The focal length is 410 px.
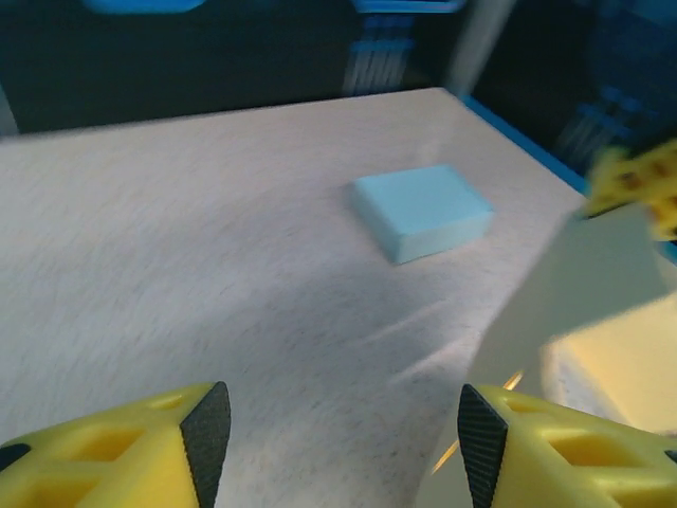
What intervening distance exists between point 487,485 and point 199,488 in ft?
0.180

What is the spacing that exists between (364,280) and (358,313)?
0.046m

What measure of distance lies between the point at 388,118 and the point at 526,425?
70.1cm

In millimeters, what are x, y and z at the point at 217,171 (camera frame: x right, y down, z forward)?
(-154, -104, 523)

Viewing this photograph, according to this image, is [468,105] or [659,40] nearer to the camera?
[659,40]

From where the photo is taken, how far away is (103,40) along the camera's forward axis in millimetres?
472

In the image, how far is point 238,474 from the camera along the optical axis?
30.0 cm

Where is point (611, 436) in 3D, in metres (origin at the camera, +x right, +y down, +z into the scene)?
(0.044, 0.030, 0.066)

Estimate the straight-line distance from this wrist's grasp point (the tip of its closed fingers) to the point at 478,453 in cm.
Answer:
3.0

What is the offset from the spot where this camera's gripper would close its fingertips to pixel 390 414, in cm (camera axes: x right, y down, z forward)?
(4.4, 10.5, 26.3)

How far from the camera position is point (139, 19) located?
1.568 feet

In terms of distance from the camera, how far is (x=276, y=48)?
60.4 cm

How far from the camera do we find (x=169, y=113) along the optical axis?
577 millimetres

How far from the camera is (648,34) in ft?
1.974

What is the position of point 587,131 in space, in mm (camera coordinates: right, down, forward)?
(432, -211, 707)

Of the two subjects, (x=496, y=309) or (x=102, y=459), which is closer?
(x=102, y=459)

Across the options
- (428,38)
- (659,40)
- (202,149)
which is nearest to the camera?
(202,149)

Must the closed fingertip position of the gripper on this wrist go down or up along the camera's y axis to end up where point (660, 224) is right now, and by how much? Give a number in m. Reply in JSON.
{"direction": "up", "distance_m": 0.048}

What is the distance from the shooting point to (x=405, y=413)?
36.0 cm

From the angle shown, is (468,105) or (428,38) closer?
(428,38)

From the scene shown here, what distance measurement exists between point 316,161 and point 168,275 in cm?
27.3

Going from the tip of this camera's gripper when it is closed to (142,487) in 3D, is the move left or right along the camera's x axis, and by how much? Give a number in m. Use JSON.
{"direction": "left", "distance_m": 0.028}

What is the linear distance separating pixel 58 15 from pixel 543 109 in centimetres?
75.1

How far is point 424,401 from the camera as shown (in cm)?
37.1

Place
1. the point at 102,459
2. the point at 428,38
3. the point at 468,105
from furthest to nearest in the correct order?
the point at 468,105 > the point at 428,38 > the point at 102,459

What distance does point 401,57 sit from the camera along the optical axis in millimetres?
753

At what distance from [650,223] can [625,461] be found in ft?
0.462
